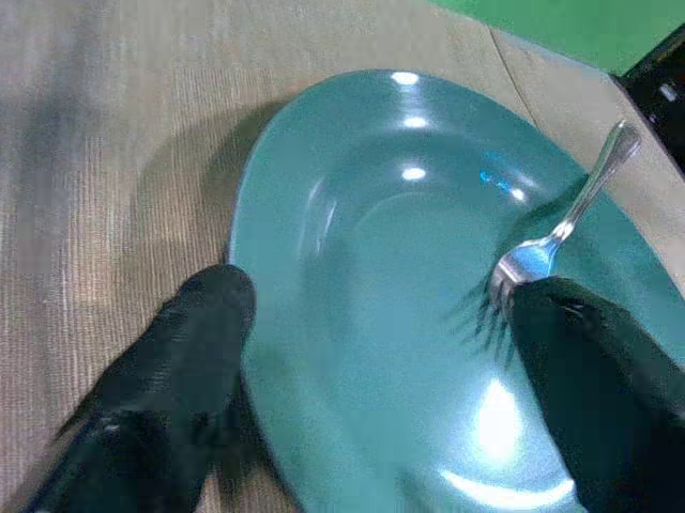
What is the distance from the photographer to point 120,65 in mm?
162

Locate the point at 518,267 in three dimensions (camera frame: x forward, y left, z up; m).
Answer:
(0.193, -0.075, -0.004)

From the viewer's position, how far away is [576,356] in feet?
0.249

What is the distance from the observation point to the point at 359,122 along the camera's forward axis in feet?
0.577

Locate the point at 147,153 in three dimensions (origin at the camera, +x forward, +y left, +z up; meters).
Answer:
(0.151, 0.070, 0.036)

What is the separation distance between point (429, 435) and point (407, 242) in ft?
0.248

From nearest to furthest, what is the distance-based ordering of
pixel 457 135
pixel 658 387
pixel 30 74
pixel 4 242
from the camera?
pixel 658 387 → pixel 4 242 → pixel 30 74 → pixel 457 135

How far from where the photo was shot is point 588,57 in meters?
0.448

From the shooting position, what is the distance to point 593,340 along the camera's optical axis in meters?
0.072

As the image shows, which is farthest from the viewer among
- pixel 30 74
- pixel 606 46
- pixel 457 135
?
pixel 606 46

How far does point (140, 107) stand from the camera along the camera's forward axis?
158 millimetres

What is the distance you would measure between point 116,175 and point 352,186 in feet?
0.277

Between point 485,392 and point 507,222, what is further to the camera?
point 507,222

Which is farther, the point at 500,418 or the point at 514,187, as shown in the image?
the point at 514,187

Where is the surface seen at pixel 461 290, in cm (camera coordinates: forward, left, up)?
(18.2, -4.7, -1.4)

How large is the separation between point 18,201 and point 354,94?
11.8cm

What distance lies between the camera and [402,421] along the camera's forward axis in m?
0.142

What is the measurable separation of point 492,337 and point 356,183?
0.270ft

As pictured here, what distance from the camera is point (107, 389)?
2.44 inches

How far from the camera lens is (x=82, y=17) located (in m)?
0.164

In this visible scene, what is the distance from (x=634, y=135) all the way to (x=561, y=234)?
7.6 cm

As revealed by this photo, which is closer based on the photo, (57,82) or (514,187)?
(57,82)

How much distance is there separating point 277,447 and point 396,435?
0.050m
